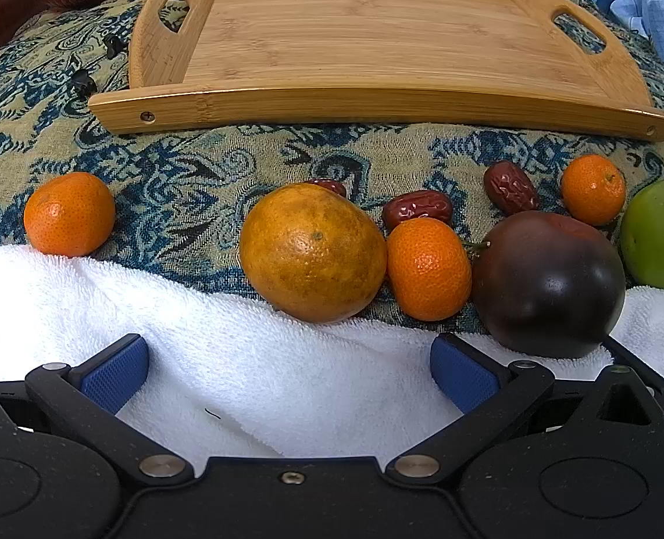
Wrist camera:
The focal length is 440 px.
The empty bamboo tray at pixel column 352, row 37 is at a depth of 0.271 metres.
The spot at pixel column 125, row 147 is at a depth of 0.209 metres.
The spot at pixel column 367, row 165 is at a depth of 0.211 metres.
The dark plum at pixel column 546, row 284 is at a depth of 0.136 metres.
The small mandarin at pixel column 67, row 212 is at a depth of 0.151 metres.
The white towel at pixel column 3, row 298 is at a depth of 0.140 metres.
